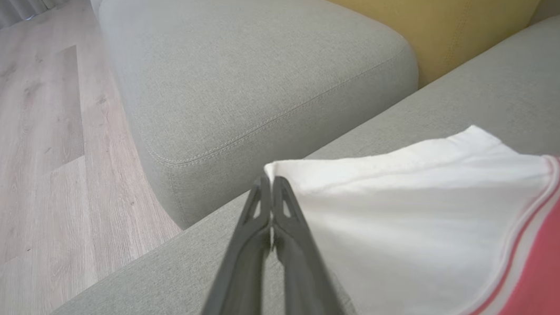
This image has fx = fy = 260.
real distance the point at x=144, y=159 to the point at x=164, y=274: 231 millimeters
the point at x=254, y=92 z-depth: 424 millimeters
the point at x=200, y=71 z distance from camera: 472 millimeters
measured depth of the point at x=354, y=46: 480 millimeters
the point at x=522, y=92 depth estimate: 313 millimeters
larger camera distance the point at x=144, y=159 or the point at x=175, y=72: the point at x=175, y=72
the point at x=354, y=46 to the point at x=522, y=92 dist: 262 millimeters
